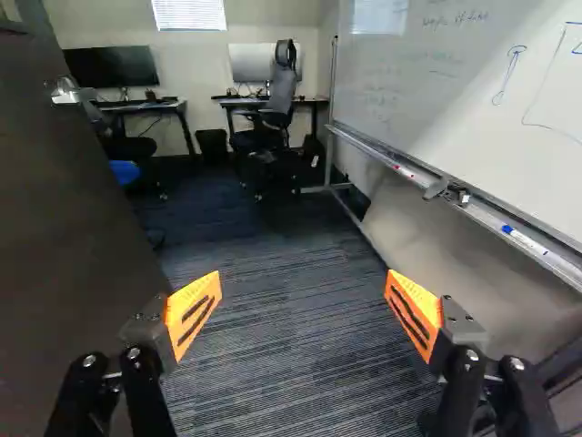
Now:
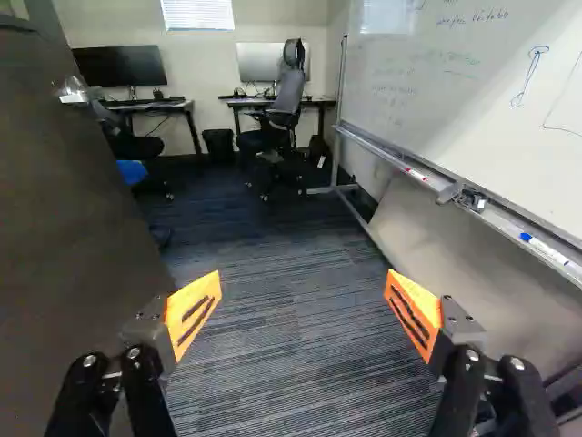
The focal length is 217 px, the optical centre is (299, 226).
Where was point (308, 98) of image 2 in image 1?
[301, 98]
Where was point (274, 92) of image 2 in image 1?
[267, 92]
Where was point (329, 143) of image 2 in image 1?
[322, 142]
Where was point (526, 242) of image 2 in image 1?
[508, 234]
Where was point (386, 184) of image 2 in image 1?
[378, 182]
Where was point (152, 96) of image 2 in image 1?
[144, 97]
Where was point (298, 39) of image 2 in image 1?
[290, 40]
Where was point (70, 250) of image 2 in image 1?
[65, 249]
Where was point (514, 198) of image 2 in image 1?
[496, 192]
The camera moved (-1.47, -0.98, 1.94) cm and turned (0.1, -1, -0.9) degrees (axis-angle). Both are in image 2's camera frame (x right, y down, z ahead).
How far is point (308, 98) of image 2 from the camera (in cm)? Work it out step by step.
In image 1: (301, 98)
Lens distortion: small
With the camera's turn undone = (301, 98) rotated by (-0.1, 1, 0.9) degrees = (307, 99)
Shift in x = 307 − 308 = -1 px, too small to triangulate
Depth by eye ≈ 267.1 cm
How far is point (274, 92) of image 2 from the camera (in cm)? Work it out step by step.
In image 1: (267, 92)
Lens distortion: small
With the camera's turn undone = (267, 92) rotated by (-0.1, 1, 0.9) degrees = (273, 92)
Shift in x = 273 − 274 = -1 px, too small to triangulate
Depth by eye ≈ 274.8 cm
